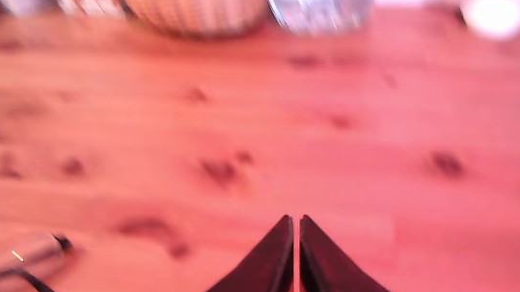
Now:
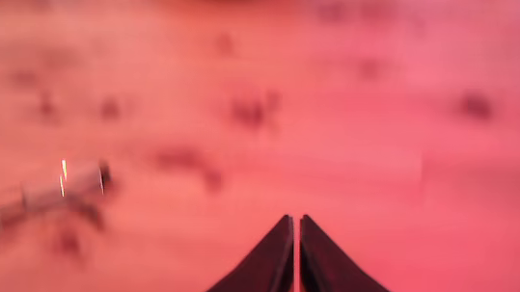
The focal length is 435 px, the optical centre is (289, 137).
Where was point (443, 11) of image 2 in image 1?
[414, 59]
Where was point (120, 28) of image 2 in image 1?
[87, 74]
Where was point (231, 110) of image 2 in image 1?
[200, 169]
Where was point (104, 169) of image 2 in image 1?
[63, 243]
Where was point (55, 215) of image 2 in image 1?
out of view
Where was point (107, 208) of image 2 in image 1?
[66, 286]
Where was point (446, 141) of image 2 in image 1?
[419, 204]
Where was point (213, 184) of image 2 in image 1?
[180, 256]
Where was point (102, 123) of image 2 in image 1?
[64, 185]
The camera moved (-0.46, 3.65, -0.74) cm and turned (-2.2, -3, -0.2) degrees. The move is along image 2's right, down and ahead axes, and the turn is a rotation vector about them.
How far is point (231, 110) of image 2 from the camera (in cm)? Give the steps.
Match in image 1: (200, 169)
Lens distortion: small
With the camera's turn undone = (200, 169) rotated by (2.2, 3, 0.2) degrees = (224, 152)
Disparity in y = 152 − 110 = 42 px
Pixels from centre = 152 − 137 = 15 px
Depth = (focal length × move down − pixels from centre × move ahead) / disparity = (435 × 3.65 − 15 × (-0.74)) / 42 = (1587.75 − (-11.1)) / 42 = 1598.85 / 42 = 38.1 cm
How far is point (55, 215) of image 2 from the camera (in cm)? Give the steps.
Match in image 1: out of view, so can't triangulate
Depth ≈ 30.5 cm
